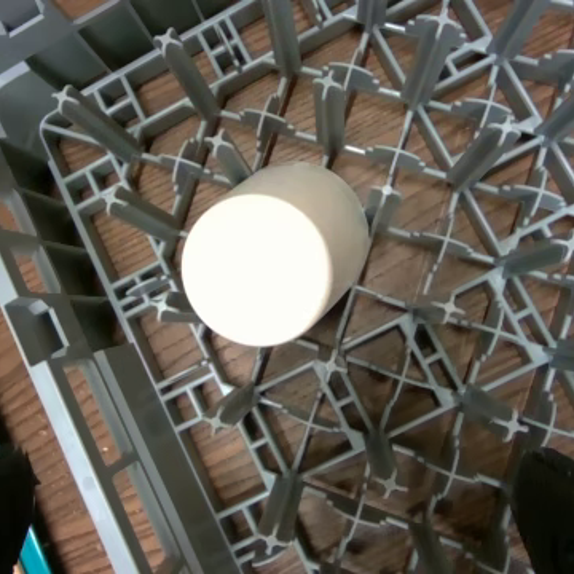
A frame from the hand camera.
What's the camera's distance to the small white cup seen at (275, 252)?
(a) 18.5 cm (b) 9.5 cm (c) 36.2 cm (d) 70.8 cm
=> (a)
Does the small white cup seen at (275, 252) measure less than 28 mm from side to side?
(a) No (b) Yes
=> (a)
